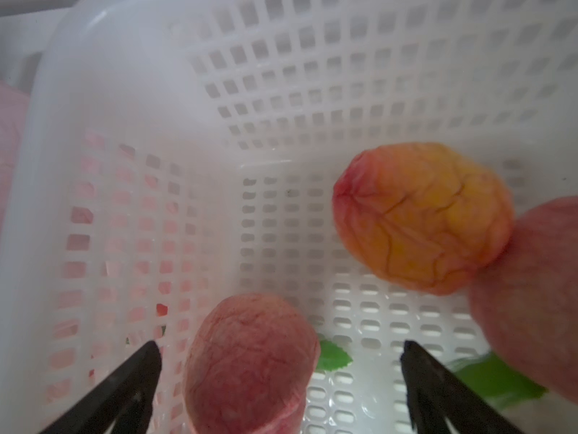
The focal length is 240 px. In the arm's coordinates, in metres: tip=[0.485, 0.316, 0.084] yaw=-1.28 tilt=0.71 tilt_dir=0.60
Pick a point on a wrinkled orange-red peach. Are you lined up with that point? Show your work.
Wrinkled orange-red peach: pixel (423, 210)
Spot straight below the gripper: (305, 321)
Gap right in the picture ≈ 0.055 m
Gap up in the picture ≈ 0.050 m
Picture right, in the arm's axes = (cos(yaw), sin(yaw)) = (cos(-1.28), sin(-1.28)) = (0.287, -0.958)
Picture up, in the arm's axes = (-sin(yaw), cos(yaw)) = (0.958, 0.287)
Move = gap right × picture right + gap up × picture up = 0.055 × (0.287, -0.958) + 0.050 × (0.958, 0.287) = (0.064, -0.038) m
Target = tip + move = (0.485, 0.316) + (0.064, -0.038) = (0.549, 0.278) m
Length of the move = √(0.064² + (-0.038)²) = 0.074 m
Lined up (within 0.02 m)? 0.074 ≥ 0.02, so no
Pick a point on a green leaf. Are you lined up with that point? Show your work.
Green leaf: pixel (333, 359)
Spot straight below the gripper: (305, 321)
Gap right in the picture ≈ 0.017 m
Gap up in the picture ≈ -0.019 m
Picture right, in the arm's axes = (cos(yaw), sin(yaw)) = (cos(-1.28), sin(-1.28)) = (0.287, -0.958)
Picture up, in the arm's axes = (-sin(yaw), cos(yaw)) = (0.958, 0.287)
Move = gap right × picture right + gap up × picture up = 0.017 × (0.287, -0.958) + (-0.019) × (0.958, 0.287) = (-0.013, -0.022) m
Target = tip + move = (0.485, 0.316) + (-0.013, -0.022) = (0.472, 0.294) m
Length of the move = √((-0.013)² + (-0.022)²) = 0.026 m
Lined up (within 0.02 m)? 0.026 ≥ 0.02, so no
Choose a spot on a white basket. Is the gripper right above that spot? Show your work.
White basket: pixel (206, 110)
Spot straight below the gripper: (305, 321)
Gap right in the picture ≈ -0.041 m
Gap up in the picture ≈ 0.106 m
Picture right, in the arm's axes = (cos(yaw), sin(yaw)) = (cos(-1.28), sin(-1.28)) = (0.287, -0.958)
Picture up, in the arm's axes = (-sin(yaw), cos(yaw)) = (0.958, 0.287)
Move = gap right × picture right + gap up × picture up = -0.041 × (0.287, -0.958) + 0.106 × (0.958, 0.287) = (0.090, 0.070) m
Target = tip + move = (0.485, 0.316) + (0.090, 0.070) = (0.575, 0.386) m
Length of the move = √(0.090² + 0.070²) = 0.114 m
Lined up (within 0.02 m)? 0.114 ≥ 0.02, so no
